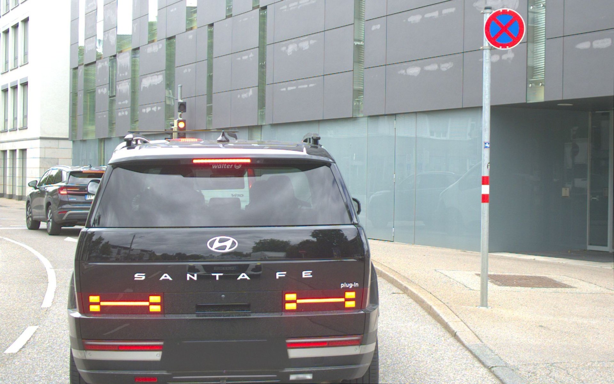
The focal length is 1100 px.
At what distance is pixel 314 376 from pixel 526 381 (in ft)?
7.87

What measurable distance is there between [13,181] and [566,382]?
198 feet

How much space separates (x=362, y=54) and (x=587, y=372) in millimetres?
17650

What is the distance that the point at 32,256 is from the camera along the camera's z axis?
1917 cm

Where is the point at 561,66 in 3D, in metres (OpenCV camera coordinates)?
(4.40, -2.08, 18.84)

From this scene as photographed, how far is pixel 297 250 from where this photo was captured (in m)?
5.96

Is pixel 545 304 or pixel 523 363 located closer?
pixel 523 363

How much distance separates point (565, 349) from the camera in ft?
30.1

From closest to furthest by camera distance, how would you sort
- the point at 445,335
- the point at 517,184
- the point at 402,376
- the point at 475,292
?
the point at 402,376, the point at 445,335, the point at 475,292, the point at 517,184

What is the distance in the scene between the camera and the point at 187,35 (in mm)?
36295

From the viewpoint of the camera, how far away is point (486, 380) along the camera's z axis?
8.03 m

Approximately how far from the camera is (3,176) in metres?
67.3

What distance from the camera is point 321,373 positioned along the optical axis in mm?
5995

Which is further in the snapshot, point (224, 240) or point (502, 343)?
point (502, 343)

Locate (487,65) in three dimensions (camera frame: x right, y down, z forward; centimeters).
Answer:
(346, -231, 2074)

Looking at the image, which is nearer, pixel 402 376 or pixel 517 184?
pixel 402 376

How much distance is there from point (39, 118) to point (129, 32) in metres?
16.3

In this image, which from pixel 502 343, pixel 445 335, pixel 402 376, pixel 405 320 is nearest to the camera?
pixel 402 376

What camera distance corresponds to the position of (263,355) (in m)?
6.12

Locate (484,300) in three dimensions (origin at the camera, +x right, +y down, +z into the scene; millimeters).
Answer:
(1991, 1230, 12112)

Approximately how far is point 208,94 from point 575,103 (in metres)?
17.5

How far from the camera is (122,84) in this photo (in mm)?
43829

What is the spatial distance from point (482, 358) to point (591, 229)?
13610mm
